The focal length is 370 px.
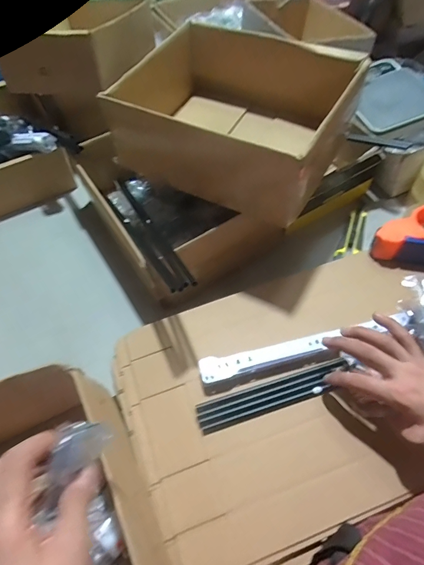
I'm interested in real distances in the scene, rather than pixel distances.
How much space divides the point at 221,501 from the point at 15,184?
0.71m

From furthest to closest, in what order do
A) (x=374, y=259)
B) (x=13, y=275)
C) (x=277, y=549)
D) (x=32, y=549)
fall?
(x=13, y=275) → (x=374, y=259) → (x=277, y=549) → (x=32, y=549)

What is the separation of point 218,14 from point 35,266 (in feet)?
2.80

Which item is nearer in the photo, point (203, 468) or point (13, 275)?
point (203, 468)

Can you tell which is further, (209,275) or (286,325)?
(209,275)

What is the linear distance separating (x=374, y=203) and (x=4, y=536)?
0.73 metres

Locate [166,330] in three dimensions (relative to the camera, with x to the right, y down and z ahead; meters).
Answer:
(-0.067, 0.071, 0.554)

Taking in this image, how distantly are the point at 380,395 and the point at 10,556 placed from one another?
358 millimetres

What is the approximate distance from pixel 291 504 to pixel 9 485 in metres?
0.32

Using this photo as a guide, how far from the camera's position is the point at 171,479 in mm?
453

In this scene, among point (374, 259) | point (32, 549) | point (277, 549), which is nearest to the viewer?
point (32, 549)

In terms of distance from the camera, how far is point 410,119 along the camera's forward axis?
2.356 ft

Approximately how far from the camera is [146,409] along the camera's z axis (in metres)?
0.50

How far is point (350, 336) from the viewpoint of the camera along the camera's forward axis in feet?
1.51

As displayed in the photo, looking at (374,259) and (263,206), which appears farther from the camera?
(374,259)

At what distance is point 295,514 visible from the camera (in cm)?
42.9

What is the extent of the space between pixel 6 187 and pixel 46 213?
0.11 metres

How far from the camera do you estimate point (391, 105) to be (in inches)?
29.09

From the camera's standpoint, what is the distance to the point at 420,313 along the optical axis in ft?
1.63

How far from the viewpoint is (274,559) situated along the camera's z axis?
40.9 cm

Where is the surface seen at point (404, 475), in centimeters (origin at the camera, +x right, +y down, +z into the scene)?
(22.6, 22.6, 43.7)

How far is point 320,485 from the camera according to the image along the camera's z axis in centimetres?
44.5

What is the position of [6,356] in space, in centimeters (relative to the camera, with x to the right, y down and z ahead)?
(-33.0, 12.0, 59.8)
